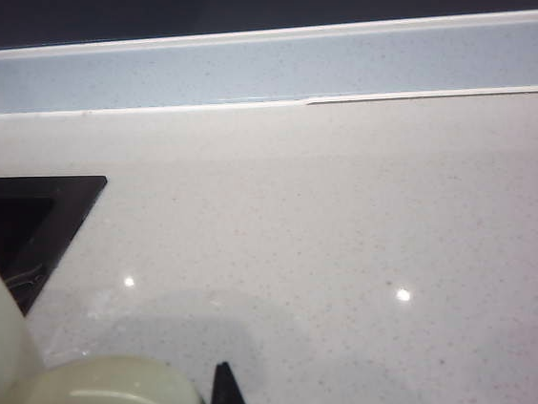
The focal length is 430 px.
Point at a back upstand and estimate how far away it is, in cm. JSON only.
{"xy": [233, 75], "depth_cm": 35.2}
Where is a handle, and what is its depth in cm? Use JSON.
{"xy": [108, 391], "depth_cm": 7.7}
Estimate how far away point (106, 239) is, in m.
0.25
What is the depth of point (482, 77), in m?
0.33
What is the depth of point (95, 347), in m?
0.19
